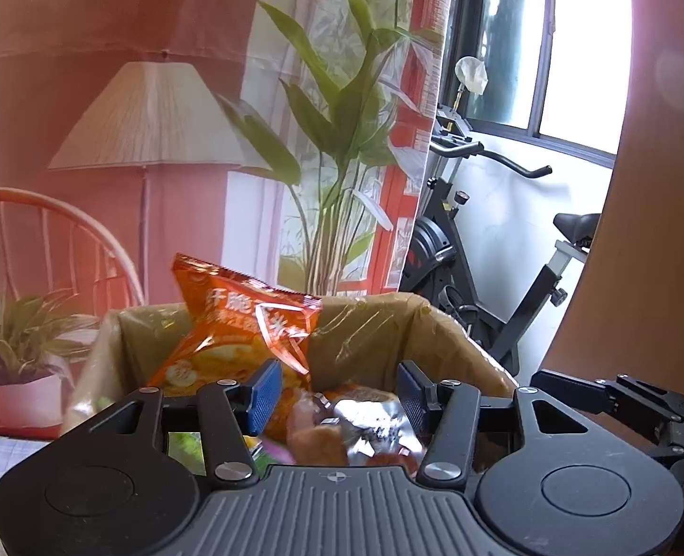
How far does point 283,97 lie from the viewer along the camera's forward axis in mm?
421

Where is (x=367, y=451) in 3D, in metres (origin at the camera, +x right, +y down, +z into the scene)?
(0.016, 0.108, 0.203)

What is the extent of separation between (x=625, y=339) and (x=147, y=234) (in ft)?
2.305

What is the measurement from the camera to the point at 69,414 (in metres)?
0.141

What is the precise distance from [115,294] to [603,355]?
28.76 inches

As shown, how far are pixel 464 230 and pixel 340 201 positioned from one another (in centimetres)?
117.1

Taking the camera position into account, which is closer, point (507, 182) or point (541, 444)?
point (541, 444)

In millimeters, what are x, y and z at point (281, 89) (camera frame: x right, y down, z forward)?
(-78, -245, 413)

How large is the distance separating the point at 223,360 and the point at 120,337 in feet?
0.332

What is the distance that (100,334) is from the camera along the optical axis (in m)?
0.217

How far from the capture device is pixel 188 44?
0.309 m

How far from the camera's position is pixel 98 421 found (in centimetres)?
6.9

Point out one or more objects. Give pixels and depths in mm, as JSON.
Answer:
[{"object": "lamp", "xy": [150, 124], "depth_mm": 327}, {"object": "exercise bike", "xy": [531, 303], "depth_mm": 957}, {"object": "brown lined basket", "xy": [444, 337], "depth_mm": 315}, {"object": "tall orange chip bag", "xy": [244, 332], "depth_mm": 222}, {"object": "silver foil pack", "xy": [373, 432], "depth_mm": 215}]

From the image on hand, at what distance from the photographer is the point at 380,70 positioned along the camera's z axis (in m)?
0.488

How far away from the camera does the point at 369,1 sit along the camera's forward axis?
42.2 cm

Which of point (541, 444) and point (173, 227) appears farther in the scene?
point (173, 227)

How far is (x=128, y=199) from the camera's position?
0.349 m

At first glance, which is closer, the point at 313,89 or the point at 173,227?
the point at 173,227
